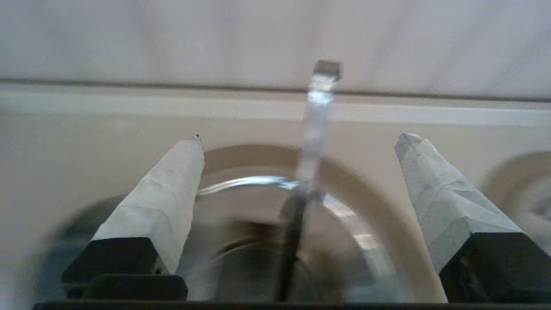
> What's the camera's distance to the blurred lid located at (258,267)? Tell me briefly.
24.2 centimeters from the camera.
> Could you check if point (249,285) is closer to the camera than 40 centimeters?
Yes
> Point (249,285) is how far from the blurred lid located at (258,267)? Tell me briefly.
Roughly 1.6 centimeters.
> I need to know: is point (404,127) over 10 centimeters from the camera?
Yes
